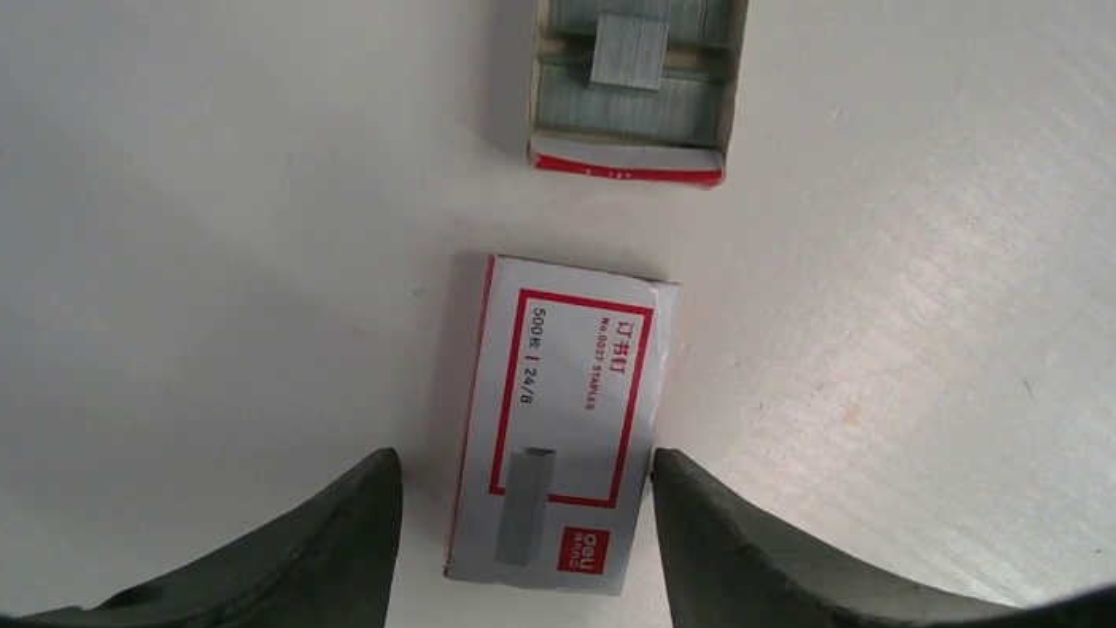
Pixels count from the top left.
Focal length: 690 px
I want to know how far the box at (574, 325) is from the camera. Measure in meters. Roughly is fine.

0.13

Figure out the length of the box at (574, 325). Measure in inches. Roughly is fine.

3

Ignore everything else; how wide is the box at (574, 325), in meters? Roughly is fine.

0.04

